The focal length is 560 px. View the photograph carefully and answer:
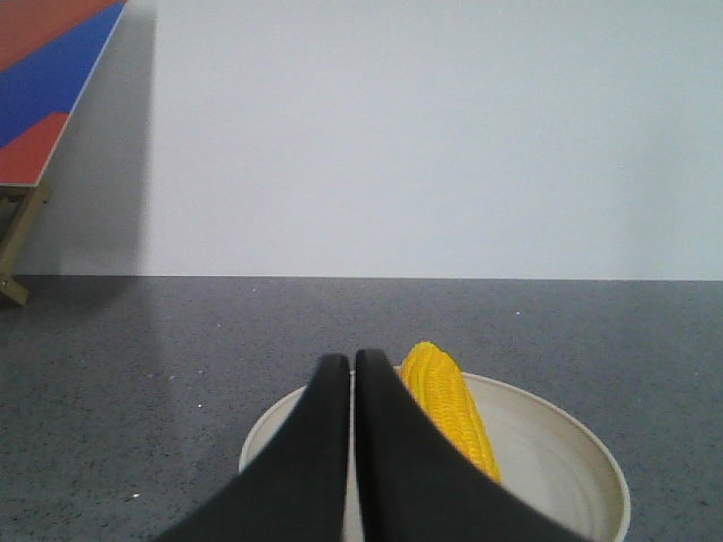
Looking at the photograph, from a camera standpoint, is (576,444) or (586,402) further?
(586,402)

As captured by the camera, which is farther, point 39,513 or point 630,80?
point 630,80

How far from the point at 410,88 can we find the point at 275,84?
15.3cm

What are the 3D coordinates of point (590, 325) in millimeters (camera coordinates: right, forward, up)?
(222, 554, -53)

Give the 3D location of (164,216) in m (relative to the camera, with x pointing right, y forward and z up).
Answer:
(-0.235, 0.659, 0.065)

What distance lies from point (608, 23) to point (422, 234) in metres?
0.308

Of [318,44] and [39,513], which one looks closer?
[39,513]

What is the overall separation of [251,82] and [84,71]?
17.1 cm

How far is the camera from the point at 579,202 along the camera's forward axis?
68.4cm

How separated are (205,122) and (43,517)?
46.3cm

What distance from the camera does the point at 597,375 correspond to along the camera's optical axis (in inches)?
17.90

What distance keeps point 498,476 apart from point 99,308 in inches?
16.91

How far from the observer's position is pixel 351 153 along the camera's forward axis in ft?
2.132

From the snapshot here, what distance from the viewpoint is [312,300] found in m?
0.589

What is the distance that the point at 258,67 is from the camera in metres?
0.612

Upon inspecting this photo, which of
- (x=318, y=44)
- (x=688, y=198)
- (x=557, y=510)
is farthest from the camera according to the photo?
(x=688, y=198)

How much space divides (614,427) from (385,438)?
0.349m

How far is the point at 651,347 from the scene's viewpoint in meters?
0.512

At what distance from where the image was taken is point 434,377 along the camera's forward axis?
13.24 inches

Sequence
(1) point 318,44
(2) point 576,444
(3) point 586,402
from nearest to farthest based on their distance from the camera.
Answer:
(2) point 576,444 → (3) point 586,402 → (1) point 318,44

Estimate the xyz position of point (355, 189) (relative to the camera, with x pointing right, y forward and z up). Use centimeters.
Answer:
(-0.8, 66.3, 9.8)

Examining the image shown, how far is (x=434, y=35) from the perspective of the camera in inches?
23.88

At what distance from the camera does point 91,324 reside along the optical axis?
1.719 feet
